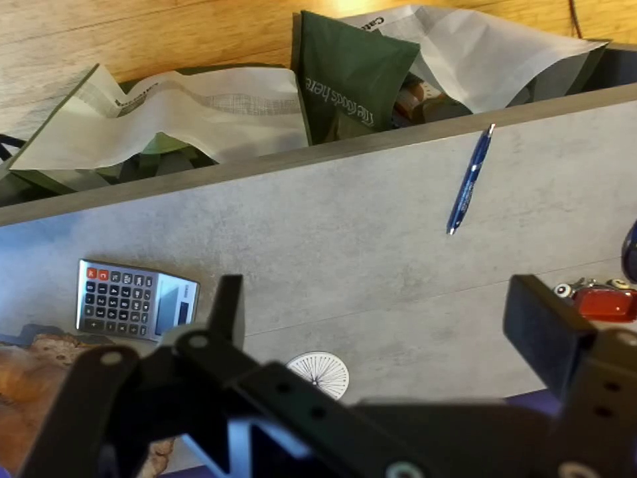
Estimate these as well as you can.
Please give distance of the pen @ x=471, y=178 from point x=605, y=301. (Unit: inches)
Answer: 12.4
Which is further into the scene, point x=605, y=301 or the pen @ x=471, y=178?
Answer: point x=605, y=301
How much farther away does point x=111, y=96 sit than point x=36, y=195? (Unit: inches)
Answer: 14.7
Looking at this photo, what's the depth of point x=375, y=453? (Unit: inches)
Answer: 2.9
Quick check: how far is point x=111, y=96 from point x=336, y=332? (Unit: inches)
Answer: 32.4
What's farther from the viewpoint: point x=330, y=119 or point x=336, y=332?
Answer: point x=330, y=119
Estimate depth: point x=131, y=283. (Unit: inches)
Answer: 23.4
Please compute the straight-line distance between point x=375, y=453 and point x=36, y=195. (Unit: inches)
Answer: 32.7
